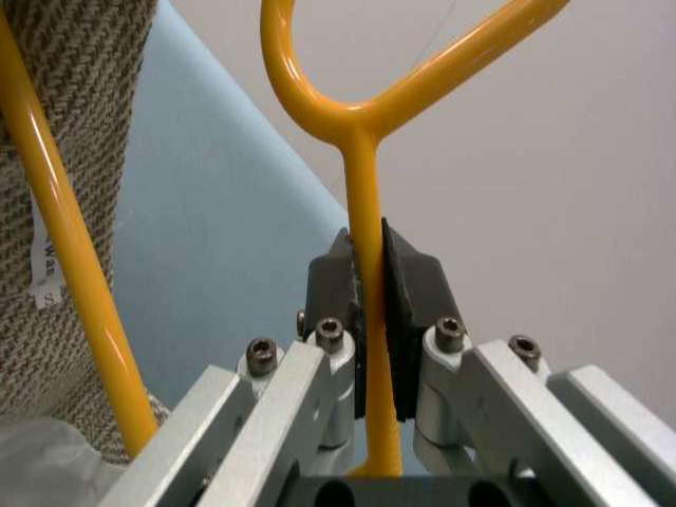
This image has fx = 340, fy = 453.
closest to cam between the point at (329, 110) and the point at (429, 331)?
The point at (429, 331).
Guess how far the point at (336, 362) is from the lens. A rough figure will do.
Approximately 8 cm.
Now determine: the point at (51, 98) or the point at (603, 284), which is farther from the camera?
The point at (603, 284).
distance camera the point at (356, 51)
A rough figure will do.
Approximately 64 cm.
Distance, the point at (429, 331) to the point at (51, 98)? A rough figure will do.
Approximately 15 cm.
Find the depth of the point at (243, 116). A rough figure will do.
Approximately 56 cm.
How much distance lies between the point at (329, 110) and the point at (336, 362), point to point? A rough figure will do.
Approximately 6 cm.
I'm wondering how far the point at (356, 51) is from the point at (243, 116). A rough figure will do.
Approximately 24 cm.
